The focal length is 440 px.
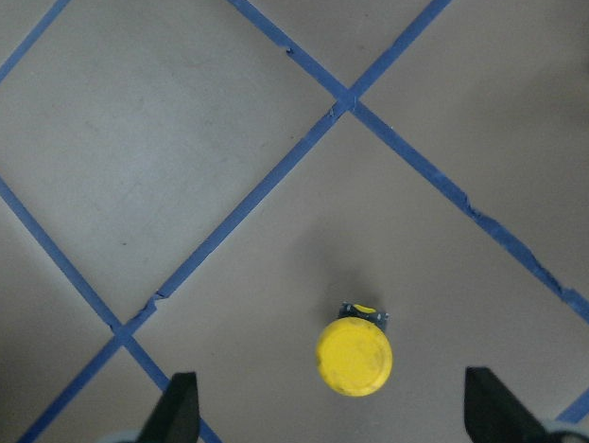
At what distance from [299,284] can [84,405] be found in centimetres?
19.3

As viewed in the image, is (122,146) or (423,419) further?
(122,146)

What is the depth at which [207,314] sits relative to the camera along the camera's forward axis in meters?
0.32

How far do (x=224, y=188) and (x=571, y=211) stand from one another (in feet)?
0.76

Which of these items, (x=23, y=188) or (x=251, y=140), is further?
(x=23, y=188)

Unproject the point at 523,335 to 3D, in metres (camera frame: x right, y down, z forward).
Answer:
(0.143, 0.071, 0.273)

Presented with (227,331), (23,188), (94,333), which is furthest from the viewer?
(23,188)

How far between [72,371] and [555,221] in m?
0.36

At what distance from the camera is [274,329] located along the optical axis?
0.31 metres

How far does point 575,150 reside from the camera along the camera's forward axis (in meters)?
0.28

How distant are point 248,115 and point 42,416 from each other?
0.28 metres

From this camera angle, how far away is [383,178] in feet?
0.99

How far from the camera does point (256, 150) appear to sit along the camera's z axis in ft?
1.05

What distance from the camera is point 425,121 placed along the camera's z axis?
29.7 centimetres

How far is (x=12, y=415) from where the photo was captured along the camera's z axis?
349mm

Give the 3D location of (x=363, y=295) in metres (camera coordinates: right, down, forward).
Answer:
(0.047, 0.050, 0.298)

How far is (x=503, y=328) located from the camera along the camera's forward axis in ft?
0.91

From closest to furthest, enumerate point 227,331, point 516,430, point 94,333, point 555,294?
point 516,430
point 555,294
point 227,331
point 94,333

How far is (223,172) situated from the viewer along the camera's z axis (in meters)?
0.33

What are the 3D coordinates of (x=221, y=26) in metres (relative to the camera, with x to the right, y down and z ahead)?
(-0.055, -0.148, 0.335)

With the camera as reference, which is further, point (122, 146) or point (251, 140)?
point (122, 146)

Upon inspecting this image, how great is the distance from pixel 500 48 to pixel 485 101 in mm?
37

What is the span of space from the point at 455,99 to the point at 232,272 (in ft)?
0.64
